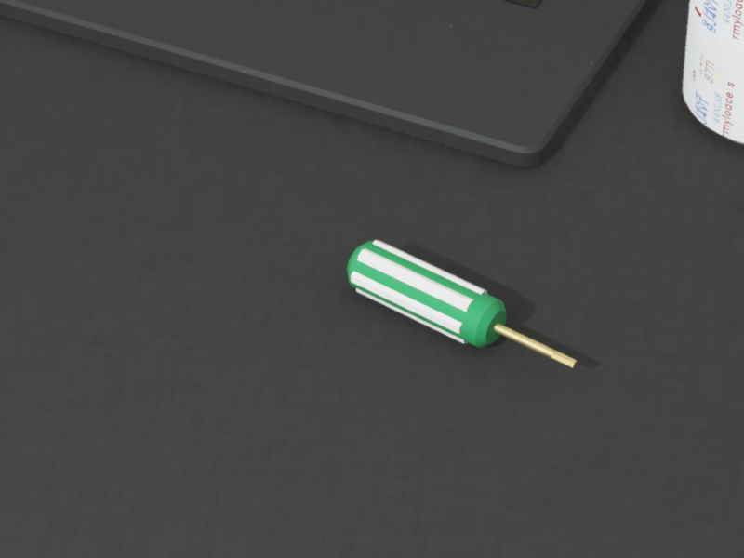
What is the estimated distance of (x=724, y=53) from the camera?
909mm

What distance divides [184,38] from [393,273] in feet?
0.661

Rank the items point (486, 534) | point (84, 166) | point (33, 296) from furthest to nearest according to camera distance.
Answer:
1. point (84, 166)
2. point (33, 296)
3. point (486, 534)

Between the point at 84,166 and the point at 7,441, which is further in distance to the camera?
the point at 84,166

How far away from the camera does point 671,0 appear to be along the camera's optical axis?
3.357 feet

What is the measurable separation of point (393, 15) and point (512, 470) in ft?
0.929

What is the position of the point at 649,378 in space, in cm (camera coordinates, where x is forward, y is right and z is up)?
(83.6, 11.0, -3.9)

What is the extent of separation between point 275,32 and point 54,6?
0.110m

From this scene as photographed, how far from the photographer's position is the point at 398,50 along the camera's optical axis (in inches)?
38.60

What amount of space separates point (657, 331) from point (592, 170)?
0.341 ft

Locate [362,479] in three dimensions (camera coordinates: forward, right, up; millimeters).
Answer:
(802, -4, -76)

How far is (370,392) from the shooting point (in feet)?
2.740

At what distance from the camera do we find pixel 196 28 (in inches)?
39.30

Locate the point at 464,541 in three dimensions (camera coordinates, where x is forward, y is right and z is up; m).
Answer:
(0.778, 0.034, -0.097)

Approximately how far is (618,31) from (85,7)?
25.5cm

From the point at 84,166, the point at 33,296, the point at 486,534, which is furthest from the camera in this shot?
the point at 84,166

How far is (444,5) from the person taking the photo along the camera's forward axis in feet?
3.300

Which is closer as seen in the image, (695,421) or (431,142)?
(695,421)

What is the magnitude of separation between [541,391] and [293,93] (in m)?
0.214

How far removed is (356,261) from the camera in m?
0.864

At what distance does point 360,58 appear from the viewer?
3.206 feet

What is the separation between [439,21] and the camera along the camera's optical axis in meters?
0.996
